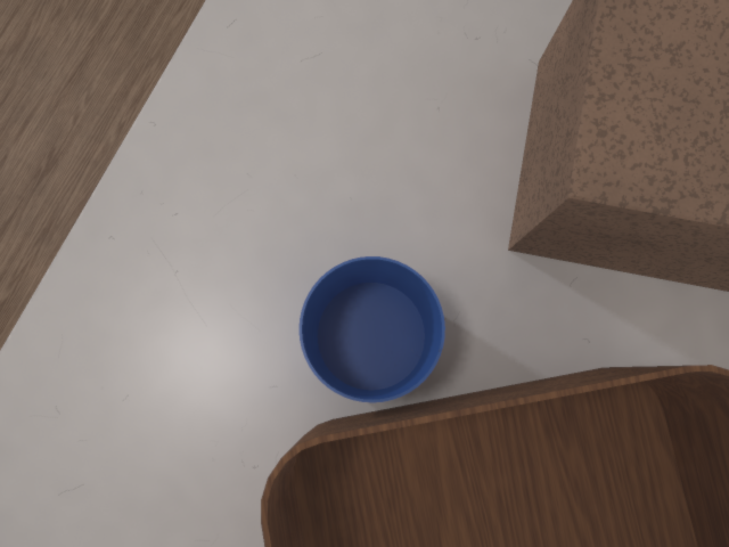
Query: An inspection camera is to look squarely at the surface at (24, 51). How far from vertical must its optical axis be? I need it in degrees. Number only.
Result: 0
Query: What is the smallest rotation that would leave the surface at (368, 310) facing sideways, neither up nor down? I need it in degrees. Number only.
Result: 90
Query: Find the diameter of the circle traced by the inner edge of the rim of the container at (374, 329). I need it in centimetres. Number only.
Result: 4.9
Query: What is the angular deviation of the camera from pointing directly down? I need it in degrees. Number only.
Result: 8
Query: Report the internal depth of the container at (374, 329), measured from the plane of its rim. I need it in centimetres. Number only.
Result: 4.7
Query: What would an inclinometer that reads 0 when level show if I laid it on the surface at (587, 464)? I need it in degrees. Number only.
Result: 0
